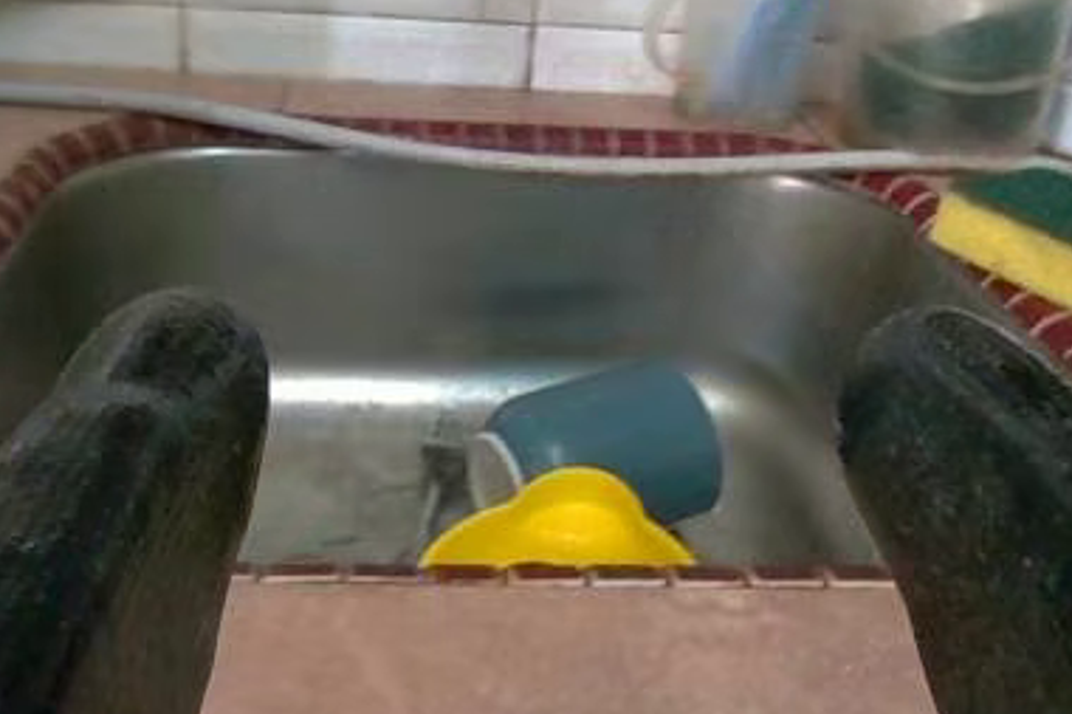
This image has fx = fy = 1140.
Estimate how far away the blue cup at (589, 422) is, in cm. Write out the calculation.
Physical size ≈ 9.7 cm
Endpoints: (511, 398), (724, 463)
Size in the image = √((724 − 511)² + (463 − 398)²) = 223 px
Depth = focal length × physical size / size in the image = 1140 × 9.7 / 223 = 49.6 cm
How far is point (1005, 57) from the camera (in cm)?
51.0
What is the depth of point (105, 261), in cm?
51.2
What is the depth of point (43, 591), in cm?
6.3
